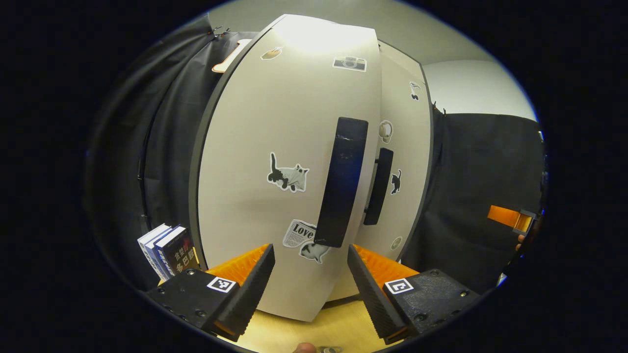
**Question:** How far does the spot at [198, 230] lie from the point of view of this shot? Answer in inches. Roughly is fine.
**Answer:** Roughly 8 inches

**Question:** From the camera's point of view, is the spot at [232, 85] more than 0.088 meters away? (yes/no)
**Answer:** Yes

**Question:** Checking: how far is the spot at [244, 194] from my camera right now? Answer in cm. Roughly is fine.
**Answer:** Roughly 21 centimeters

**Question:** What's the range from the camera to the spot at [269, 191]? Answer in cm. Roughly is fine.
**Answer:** Roughly 21 centimeters

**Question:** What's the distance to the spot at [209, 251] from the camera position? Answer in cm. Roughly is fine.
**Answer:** Roughly 22 centimeters

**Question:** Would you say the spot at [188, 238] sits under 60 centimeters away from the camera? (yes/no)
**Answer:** Yes

